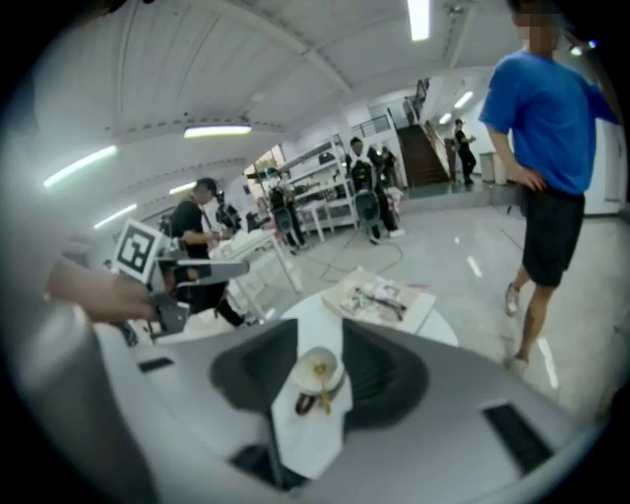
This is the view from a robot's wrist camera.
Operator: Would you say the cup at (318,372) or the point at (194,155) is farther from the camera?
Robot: The point at (194,155)
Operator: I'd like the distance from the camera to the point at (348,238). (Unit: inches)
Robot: 107.1 in
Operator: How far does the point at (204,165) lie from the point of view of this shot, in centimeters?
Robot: 326.9 cm
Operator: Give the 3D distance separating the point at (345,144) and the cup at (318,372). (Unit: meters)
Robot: 3.653 m
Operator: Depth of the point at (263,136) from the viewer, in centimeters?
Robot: 331.2 cm
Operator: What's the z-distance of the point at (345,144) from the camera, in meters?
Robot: 2.818 m
